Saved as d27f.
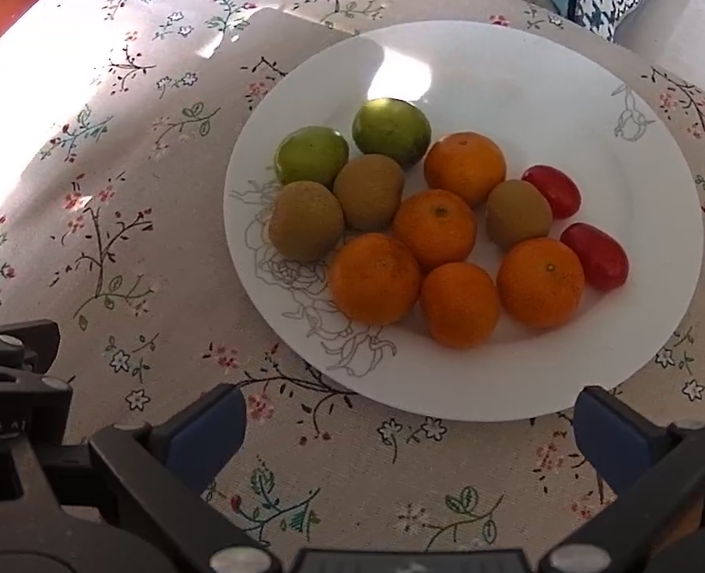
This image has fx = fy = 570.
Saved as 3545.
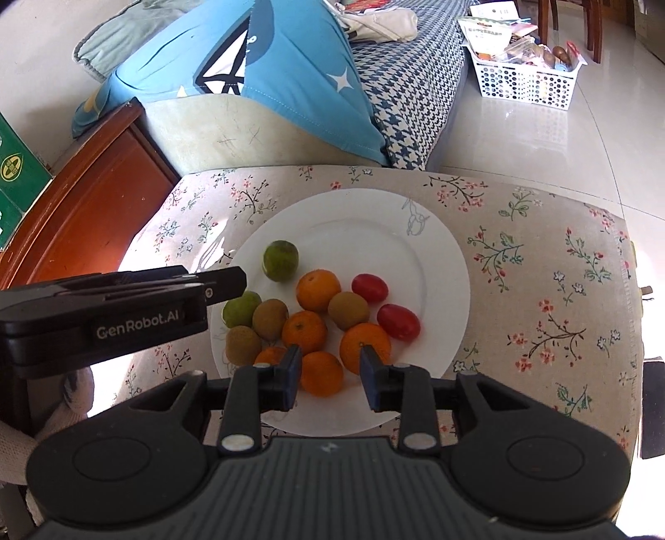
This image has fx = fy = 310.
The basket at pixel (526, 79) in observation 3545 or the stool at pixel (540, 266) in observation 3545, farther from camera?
That would be the basket.
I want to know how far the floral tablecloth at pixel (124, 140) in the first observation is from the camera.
Looks like 27.0 cm.
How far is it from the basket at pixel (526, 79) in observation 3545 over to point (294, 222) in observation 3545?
100.7 cm
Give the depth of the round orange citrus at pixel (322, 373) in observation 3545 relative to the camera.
The depth is 18.1 cm.
